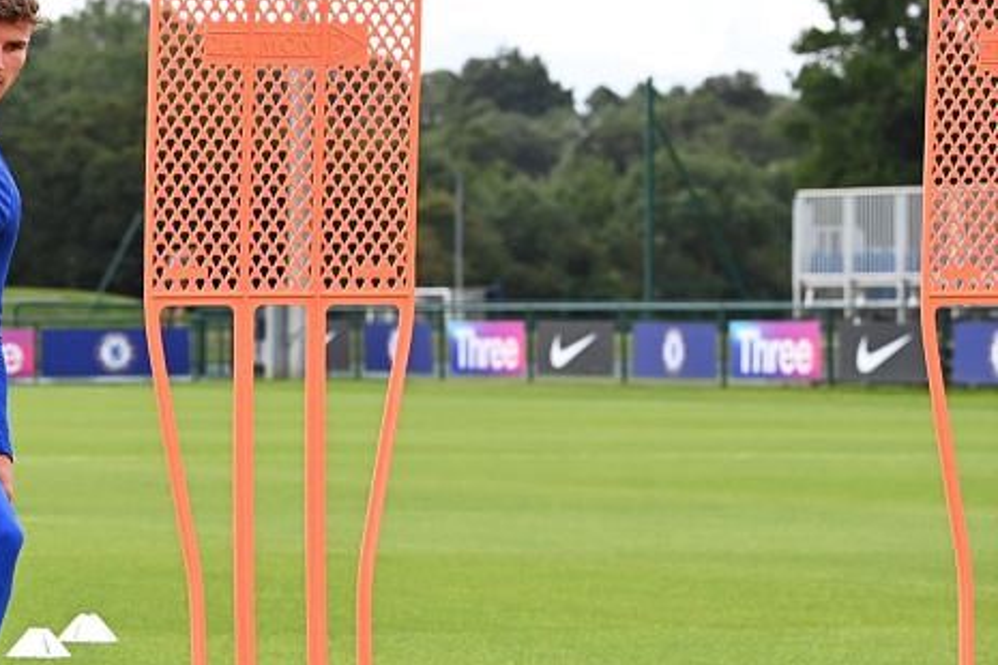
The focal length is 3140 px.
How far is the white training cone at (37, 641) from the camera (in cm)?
1231.2
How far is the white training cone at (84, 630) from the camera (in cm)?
1294.5
